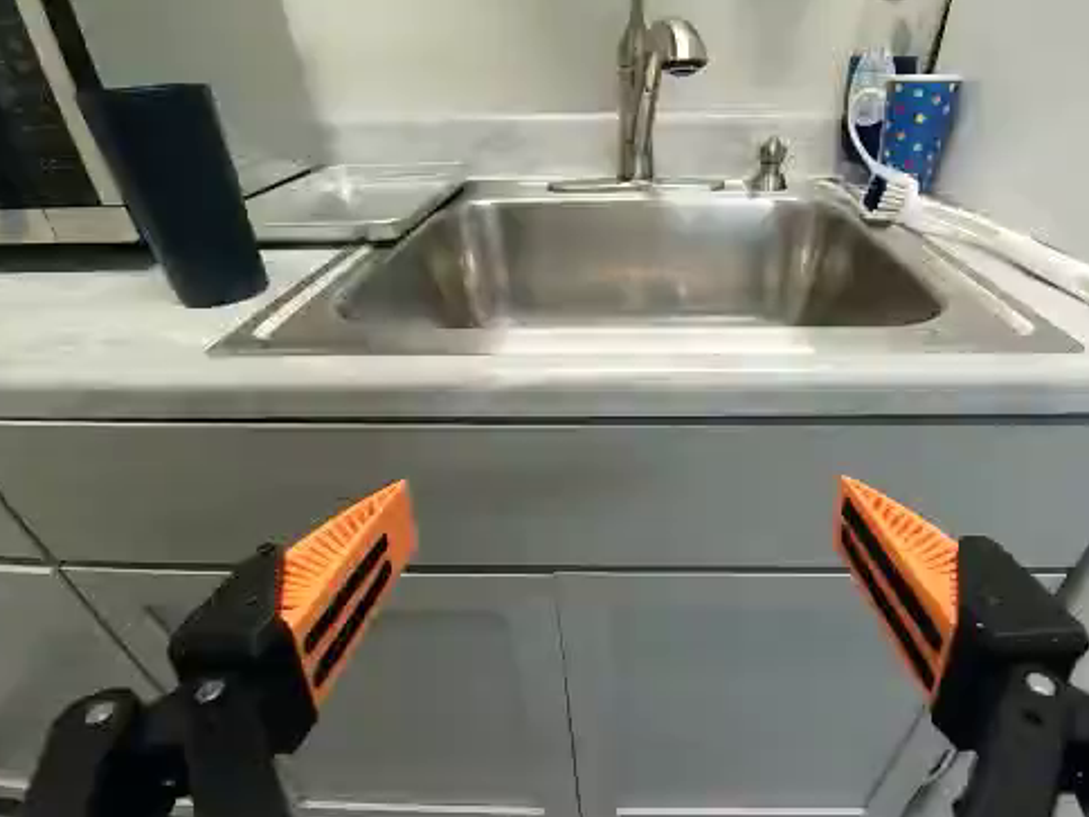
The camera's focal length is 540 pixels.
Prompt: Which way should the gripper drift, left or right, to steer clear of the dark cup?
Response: right

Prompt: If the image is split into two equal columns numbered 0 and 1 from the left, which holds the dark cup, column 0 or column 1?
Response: column 0

